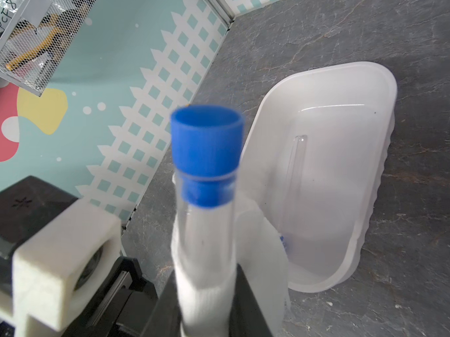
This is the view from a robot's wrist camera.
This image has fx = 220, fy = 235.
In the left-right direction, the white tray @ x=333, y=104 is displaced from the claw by 7 inches to the right.
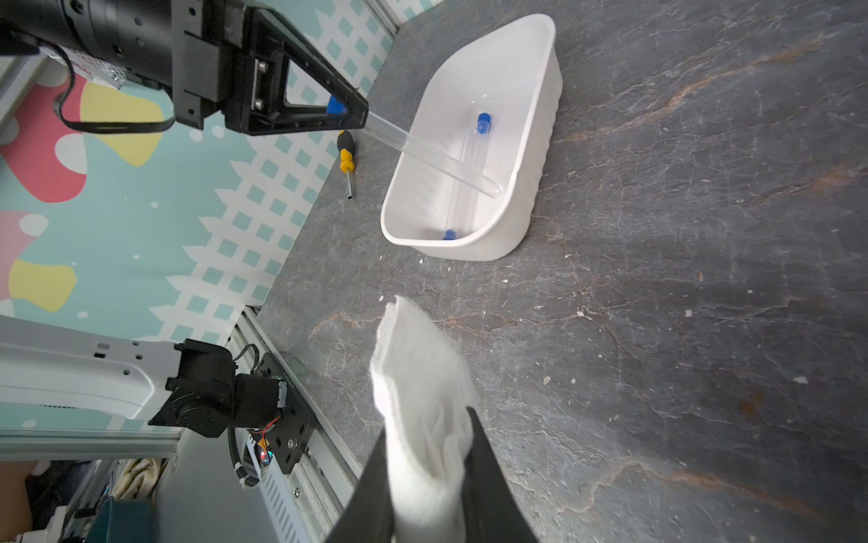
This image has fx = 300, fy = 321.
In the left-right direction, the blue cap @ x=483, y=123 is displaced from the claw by 3 inches to the right.
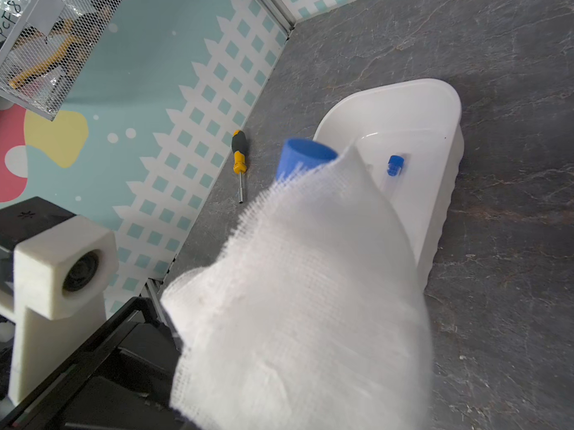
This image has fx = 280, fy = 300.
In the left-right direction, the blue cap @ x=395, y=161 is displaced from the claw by 6 inches to the right.
